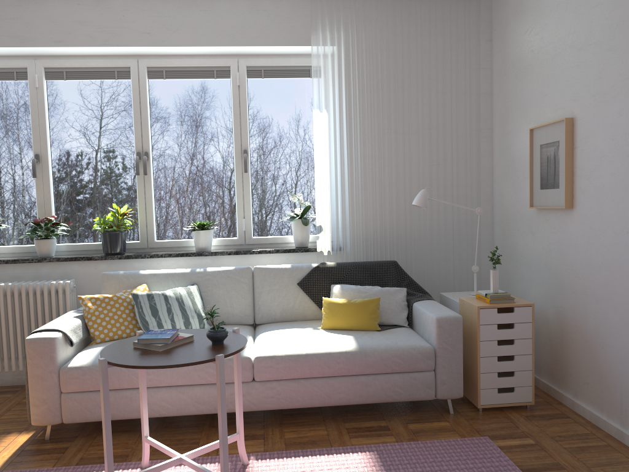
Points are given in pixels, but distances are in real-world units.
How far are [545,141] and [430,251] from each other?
46.9 inches

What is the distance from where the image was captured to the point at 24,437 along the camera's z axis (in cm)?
309

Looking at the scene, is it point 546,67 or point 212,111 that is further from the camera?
point 212,111

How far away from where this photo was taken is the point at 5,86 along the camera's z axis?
13.5ft

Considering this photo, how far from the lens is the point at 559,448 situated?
274cm

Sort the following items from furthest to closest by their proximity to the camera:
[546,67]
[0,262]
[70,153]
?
1. [70,153]
2. [0,262]
3. [546,67]

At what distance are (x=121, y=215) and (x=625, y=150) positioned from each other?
3301mm

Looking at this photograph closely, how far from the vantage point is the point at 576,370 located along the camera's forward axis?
322 centimetres

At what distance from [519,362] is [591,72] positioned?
1.68 metres

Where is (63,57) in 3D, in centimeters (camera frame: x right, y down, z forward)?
(-190, -142, 413)

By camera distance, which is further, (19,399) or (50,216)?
(50,216)

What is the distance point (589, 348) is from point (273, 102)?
2.84 metres

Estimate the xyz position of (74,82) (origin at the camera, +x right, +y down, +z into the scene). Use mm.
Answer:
(-1838, -1252, 4174)

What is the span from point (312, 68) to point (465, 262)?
1.87 metres

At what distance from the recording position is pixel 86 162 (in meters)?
4.22

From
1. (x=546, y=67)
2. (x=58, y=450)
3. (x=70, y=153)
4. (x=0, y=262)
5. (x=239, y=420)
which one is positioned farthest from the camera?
(x=70, y=153)

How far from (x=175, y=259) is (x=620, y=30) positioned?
10.3 feet

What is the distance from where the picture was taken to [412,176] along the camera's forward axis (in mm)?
4162

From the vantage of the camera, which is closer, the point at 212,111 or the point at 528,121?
the point at 528,121

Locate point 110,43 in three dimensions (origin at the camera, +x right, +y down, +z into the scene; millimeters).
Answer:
(-1472, -1461, 3936)

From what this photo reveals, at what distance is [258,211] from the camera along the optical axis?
4.37 metres

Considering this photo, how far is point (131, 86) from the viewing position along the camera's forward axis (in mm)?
4180

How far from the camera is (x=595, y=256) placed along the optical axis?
118 inches
